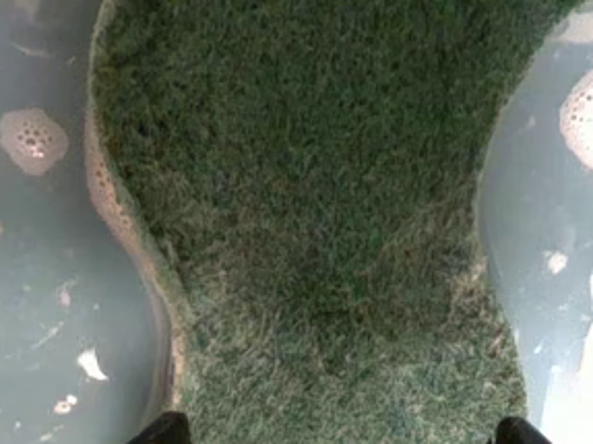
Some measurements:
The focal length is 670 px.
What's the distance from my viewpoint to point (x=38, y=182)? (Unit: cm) The camera is 11.6 centimetres from point (x=38, y=182).
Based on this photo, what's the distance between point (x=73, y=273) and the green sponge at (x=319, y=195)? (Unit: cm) Estimated: 4.7 centimetres.
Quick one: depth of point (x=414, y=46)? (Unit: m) Estimated at 0.100 metres.
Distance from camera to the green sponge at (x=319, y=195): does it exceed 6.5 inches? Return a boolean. False
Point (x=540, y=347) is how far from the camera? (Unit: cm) It's roughly 13.0 centimetres from the lens.
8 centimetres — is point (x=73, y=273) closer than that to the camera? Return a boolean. False
